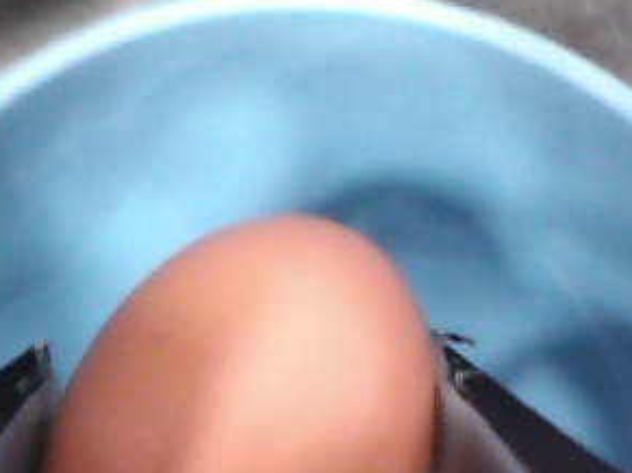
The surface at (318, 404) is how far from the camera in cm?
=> 10.4 cm.
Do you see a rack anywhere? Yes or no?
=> No.
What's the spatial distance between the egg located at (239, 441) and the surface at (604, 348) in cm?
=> 6.2 cm.
